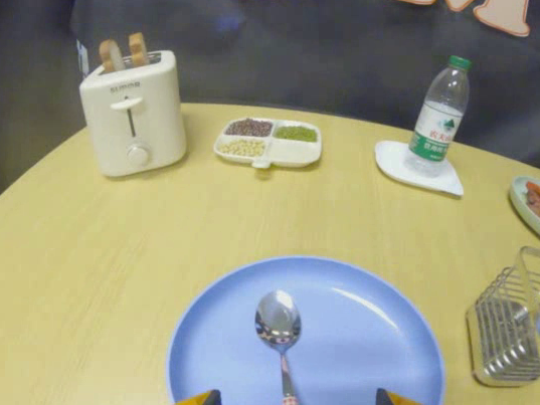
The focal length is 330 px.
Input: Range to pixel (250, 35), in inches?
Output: About 25.9 inches
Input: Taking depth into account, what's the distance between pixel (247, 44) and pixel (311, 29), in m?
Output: About 0.142 meters
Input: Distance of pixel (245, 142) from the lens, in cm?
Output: About 48.9 centimeters
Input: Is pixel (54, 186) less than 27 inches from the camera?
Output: Yes
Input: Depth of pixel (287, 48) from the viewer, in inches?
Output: About 26.2 inches
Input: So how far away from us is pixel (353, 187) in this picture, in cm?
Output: About 44.1 centimeters
